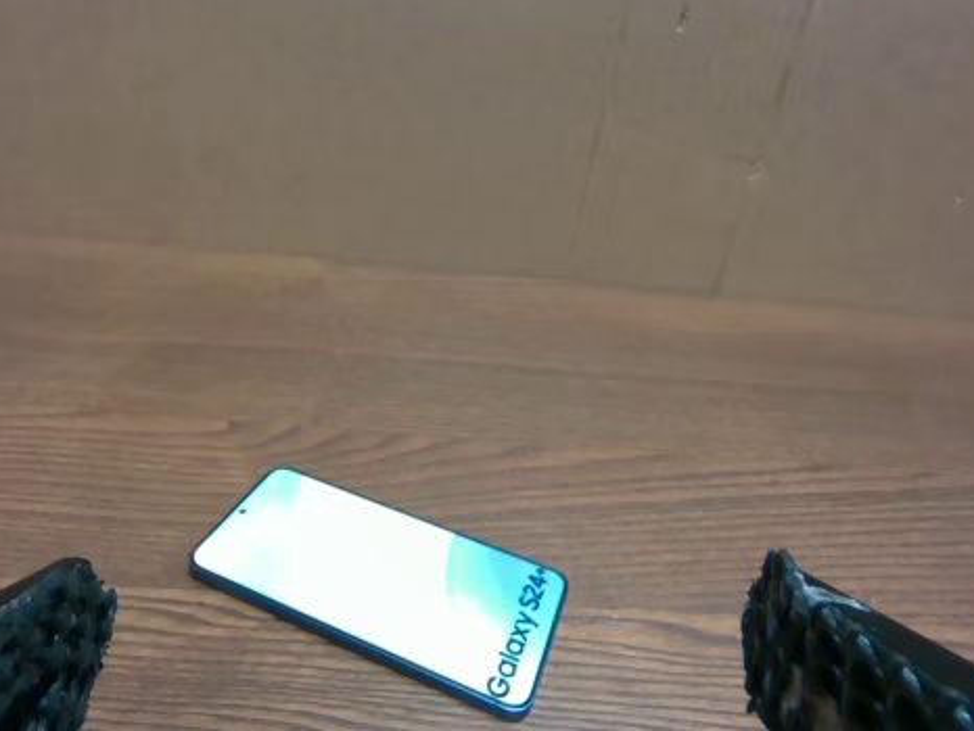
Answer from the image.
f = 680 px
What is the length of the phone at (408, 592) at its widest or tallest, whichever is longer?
15.8 cm

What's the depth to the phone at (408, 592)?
29.3 cm

